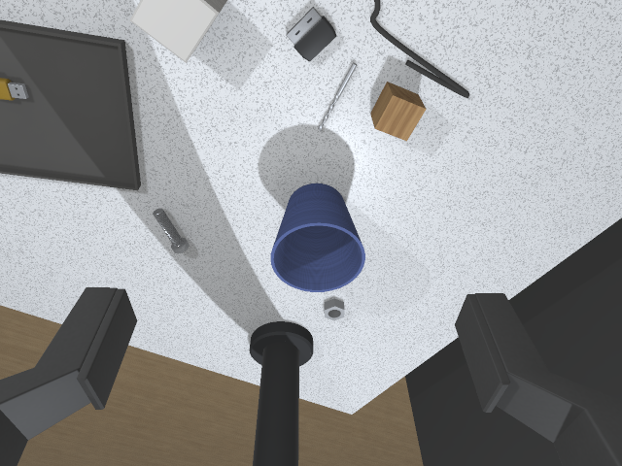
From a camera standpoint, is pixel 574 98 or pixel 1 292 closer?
pixel 574 98

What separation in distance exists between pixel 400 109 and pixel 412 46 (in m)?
0.053

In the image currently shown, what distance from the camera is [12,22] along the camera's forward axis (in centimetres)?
33.2

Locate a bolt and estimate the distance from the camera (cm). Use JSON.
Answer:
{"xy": [171, 231], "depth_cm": 45.6}

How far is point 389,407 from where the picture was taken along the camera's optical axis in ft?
8.459

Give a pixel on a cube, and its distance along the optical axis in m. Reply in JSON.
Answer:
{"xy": [177, 22], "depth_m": 0.294}

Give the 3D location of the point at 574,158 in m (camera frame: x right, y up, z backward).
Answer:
(0.262, 0.074, -0.418)

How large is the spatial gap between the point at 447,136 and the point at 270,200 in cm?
18.8

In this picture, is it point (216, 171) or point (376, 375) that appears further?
point (376, 375)

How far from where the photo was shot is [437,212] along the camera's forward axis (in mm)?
459

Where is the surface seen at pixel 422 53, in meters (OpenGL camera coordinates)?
(0.093, 0.150, -0.352)

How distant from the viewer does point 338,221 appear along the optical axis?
371 mm

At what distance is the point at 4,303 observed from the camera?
54.7 cm

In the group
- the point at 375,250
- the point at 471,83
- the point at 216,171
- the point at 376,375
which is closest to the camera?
the point at 471,83

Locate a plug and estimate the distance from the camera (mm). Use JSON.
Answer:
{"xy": [311, 34], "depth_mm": 333}

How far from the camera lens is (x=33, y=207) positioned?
1.474 feet

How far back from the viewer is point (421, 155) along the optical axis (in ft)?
1.359

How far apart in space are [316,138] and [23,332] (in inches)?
89.57

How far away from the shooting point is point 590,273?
2.112 ft

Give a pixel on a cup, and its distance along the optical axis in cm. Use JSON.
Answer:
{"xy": [317, 246], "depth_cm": 45.2}

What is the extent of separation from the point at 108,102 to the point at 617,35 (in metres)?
0.435
